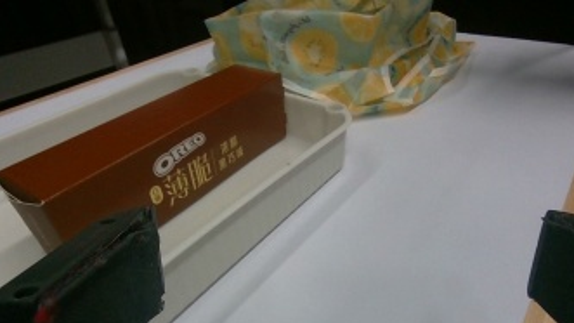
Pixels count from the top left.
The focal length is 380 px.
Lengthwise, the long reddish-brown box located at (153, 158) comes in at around 19.0 cm.
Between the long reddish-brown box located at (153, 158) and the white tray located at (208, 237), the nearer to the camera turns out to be the white tray.
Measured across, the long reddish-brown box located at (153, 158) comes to 6.9 cm.
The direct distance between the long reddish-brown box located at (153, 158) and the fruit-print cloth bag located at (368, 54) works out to 23.4 cm.
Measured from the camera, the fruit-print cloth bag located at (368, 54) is 35.9 cm away.
